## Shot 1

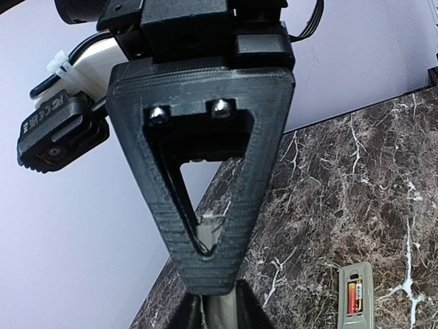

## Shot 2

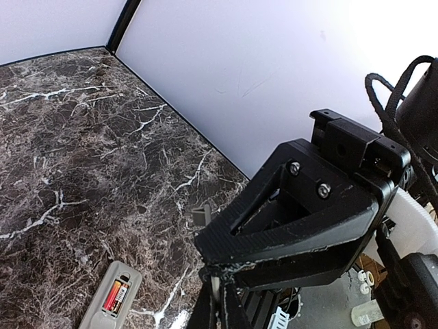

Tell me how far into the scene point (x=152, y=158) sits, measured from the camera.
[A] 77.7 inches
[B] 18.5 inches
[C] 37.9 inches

B

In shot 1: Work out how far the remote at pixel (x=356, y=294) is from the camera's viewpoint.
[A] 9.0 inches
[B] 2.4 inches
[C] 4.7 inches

A

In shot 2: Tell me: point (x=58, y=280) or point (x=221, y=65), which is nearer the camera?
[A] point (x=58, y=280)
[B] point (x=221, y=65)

A

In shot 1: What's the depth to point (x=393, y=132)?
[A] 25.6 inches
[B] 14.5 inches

B

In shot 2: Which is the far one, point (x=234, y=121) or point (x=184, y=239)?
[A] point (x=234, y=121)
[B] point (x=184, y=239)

A

